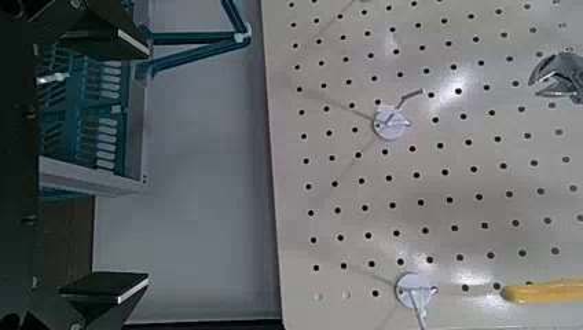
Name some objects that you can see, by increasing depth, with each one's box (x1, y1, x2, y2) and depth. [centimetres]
- yellow tool handle: [500, 279, 583, 304], 19.7 cm
- white round hook: [395, 274, 437, 330], 29.2 cm
- teal plastic basket: [38, 44, 131, 176], 30.2 cm
- white pegboard: [263, 0, 583, 330], 32.3 cm
- white round hook: [373, 104, 411, 140], 32.5 cm

